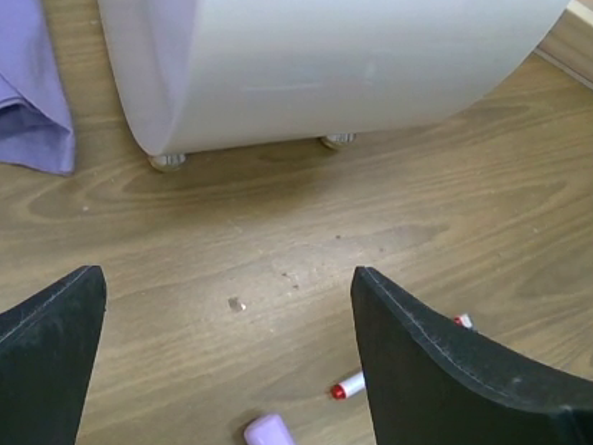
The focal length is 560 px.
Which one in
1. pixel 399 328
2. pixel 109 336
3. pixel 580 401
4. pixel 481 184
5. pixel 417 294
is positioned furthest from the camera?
pixel 481 184

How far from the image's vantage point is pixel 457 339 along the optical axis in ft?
0.32

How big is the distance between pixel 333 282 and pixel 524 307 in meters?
0.16

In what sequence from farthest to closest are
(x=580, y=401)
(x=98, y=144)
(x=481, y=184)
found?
(x=481, y=184) → (x=98, y=144) → (x=580, y=401)

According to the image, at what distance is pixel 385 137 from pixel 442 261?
0.336ft

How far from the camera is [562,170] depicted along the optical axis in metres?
0.49

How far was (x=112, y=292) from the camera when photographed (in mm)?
323

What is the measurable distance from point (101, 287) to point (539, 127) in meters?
0.45

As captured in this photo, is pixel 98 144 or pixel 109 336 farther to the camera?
pixel 98 144

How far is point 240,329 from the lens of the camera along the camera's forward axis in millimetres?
346

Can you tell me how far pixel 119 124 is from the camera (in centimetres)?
35.6

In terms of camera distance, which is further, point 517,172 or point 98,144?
point 517,172

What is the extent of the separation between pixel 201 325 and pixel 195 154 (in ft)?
0.37

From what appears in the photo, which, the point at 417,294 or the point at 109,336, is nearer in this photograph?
the point at 109,336

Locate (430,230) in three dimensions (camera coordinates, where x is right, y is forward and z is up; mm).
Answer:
(97, 422, -6)

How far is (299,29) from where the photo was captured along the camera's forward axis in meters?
0.20

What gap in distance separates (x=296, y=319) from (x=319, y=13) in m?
0.21

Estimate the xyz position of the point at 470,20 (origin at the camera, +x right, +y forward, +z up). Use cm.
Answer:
(7.0, 23.1, 8.2)

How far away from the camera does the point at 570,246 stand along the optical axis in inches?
18.48

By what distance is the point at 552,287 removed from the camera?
0.45 metres

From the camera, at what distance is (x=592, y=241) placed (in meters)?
0.48

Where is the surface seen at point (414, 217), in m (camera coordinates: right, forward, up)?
(0.085, 0.421, 0.004)

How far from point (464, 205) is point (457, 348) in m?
0.36
